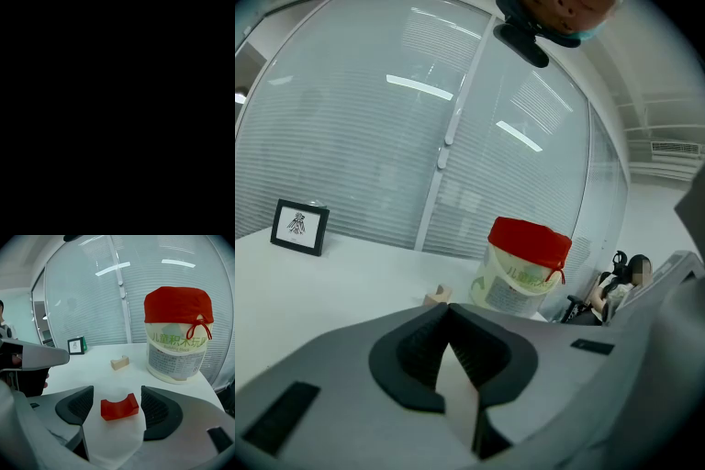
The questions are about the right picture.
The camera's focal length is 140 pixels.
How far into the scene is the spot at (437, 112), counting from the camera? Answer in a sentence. The depth at the spot at (437, 112) is 402 mm.
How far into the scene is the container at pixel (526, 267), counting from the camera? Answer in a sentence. The depth at the container at pixel (526, 267) is 239 mm.
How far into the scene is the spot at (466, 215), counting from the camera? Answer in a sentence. The depth at the spot at (466, 215) is 563 mm.
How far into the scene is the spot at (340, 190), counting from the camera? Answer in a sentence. The depth at the spot at (340, 190) is 331 mm.
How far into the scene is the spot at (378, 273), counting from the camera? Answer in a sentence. The depth at the spot at (378, 273) is 254 mm.
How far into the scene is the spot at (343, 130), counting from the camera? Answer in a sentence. The depth at the spot at (343, 130) is 278 mm.
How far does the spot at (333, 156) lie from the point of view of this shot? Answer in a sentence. The estimated depth of the spot at (333, 156) from the camera is 288 mm.
